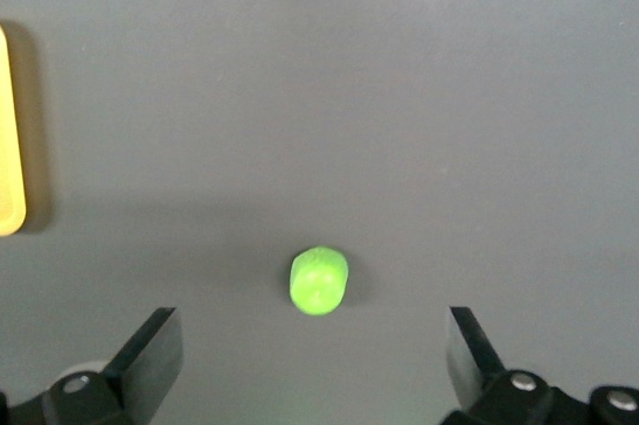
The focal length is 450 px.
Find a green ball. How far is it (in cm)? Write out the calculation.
Location: (320, 267)
Endpoints: (318, 246), (318, 314)
Size in pixels = 314 - 246 = 68 px
Actual size ≈ 8.1 cm
Distance from the camera = focal length × actual size / size in pixels = 450 × 8.1 / 68 = 53.6 cm
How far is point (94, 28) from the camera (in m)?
0.53
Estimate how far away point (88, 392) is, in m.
0.10
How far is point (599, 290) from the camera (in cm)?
58.5
